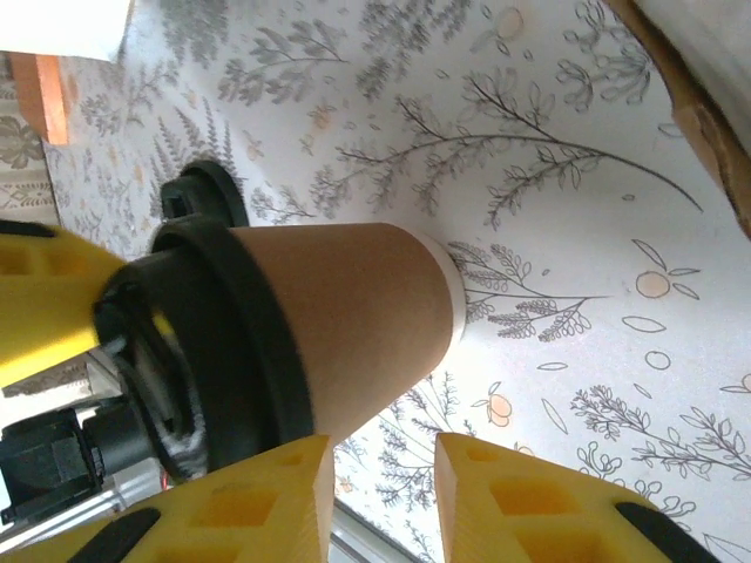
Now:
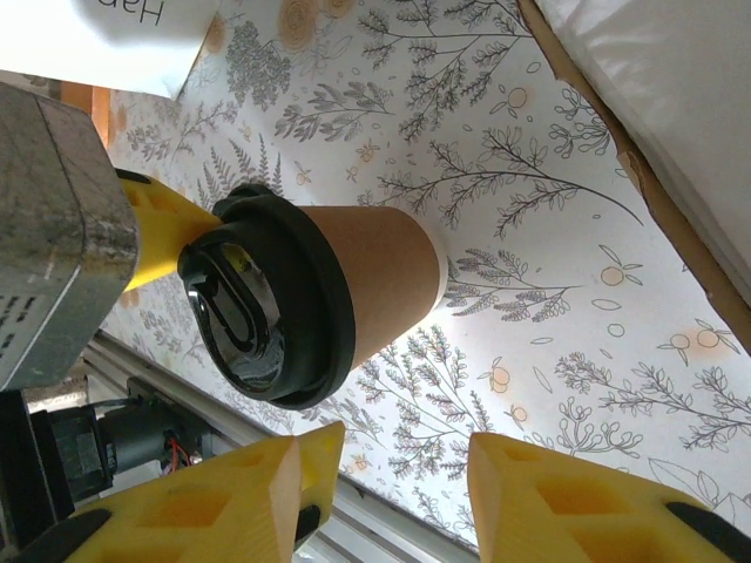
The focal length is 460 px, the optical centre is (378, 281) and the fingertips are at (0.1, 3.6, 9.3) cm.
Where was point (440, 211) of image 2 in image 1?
[414, 191]
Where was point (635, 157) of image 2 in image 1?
[709, 116]
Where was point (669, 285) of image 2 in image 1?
[741, 302]
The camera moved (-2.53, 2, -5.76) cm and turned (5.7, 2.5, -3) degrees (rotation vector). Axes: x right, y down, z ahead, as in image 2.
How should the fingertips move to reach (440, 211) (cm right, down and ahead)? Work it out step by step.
In image 1: (414, 191)
Lens distortion: small
Without the rotation = (414, 191) rotated by (-5.7, -2.5, 3) degrees = (397, 239)
Disparity in x = 397 - 440 = -43 px
Pixels from centre = 397 - 378 = 19 px
Depth = (focal length * move right - pixels from centre * move ahead) / disparity = (460 * (-2.53) - 19 * (-5.76)) / (-43) = (-1163.8 - (-109.44)) / (-43) = -1054.36 / (-43) = 24.5 cm
Right of the camera = (x - centre x) * depth / focal length = (440 - 378) * 24.5 / 460 = 3.3 cm
Down from the camera = (y - centre y) * depth / focal length = (211 - 281) * 24.5 / 460 = -3.7 cm
Offset = (right, down, depth) - fingertips = (3.3, -3.7, 24.5) - (0.1, 3.6, 9.3) = (3.2, -7.3, 15.2) cm
Is that point where the fingertips would close? no
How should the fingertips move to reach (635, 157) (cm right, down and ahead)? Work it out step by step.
In image 1: (709, 116)
Lens distortion: small
Without the rotation = (709, 116) rotated by (-5.7, -2.5, 3) degrees = (677, 186)
Disparity in x = 677 - 635 = 42 px
Pixels from centre = 677 - 378 = 299 px
Depth = (focal length * move right - pixels from centre * move ahead) / disparity = (460 * (-2.53) - 299 * (-5.76)) / 42 = (-1163.8 - (-1722.24)) / 42 = 558.44 / 42 = 13.3 cm
Right of the camera = (x - centre x) * depth / focal length = (635 - 378) * 13.3 / 460 = 7.4 cm
Down from the camera = (y - centre y) * depth / focal length = (157 - 281) * 13.3 / 460 = -3.6 cm
Offset = (right, down, depth) - fingertips = (7.4, -3.6, 13.3) - (0.1, 3.6, 9.3) = (7.3, -7.2, 4.0) cm
Is that point where the fingertips would close? no
